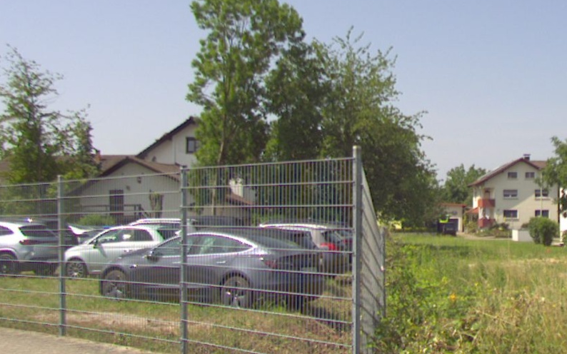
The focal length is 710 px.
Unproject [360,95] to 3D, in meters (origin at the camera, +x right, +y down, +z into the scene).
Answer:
(5.17, -5.18, 46.85)

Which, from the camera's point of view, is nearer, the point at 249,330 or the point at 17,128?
the point at 249,330

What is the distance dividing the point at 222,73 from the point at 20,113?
1315 cm

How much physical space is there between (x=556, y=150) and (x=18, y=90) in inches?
1396

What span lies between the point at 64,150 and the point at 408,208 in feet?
77.3

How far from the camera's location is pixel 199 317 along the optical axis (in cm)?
1172

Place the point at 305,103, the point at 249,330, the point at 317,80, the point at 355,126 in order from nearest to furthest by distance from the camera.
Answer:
the point at 249,330 < the point at 355,126 < the point at 317,80 < the point at 305,103

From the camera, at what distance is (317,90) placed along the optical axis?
45489 millimetres

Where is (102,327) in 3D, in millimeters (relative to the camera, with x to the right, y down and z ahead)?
(-2638, 2194, 11078)

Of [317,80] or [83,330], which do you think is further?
[317,80]

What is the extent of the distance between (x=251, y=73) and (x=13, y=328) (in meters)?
37.8

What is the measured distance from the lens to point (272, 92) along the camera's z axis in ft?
148

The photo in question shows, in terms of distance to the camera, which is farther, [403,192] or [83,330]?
[403,192]

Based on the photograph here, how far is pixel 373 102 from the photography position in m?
45.5

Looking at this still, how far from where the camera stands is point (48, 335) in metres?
9.89

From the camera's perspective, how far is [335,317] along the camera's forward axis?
44.5ft

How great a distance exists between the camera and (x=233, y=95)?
156ft

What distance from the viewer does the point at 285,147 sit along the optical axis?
45464mm

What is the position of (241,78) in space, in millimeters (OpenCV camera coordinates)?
(-2405, -5984, 46026)

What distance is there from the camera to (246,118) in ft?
148

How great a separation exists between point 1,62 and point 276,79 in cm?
1669

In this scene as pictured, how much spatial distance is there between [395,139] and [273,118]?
812 cm

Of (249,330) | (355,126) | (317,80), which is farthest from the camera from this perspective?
(317,80)
